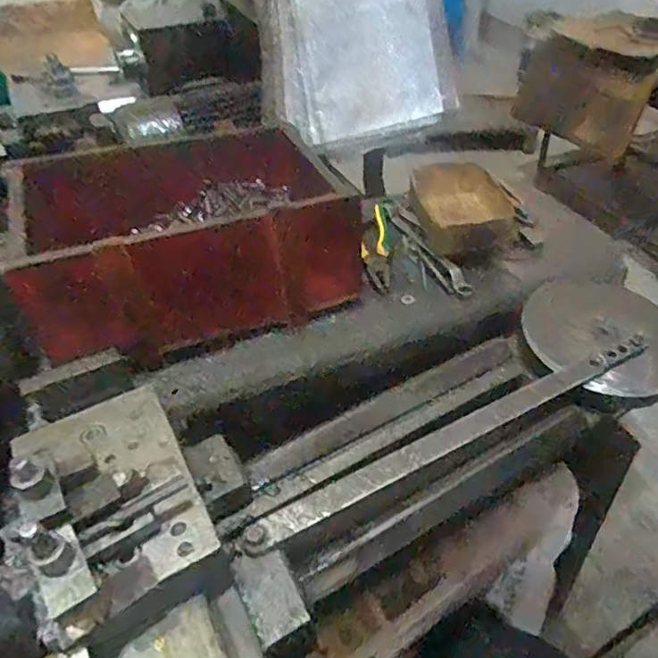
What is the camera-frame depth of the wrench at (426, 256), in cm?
83.7
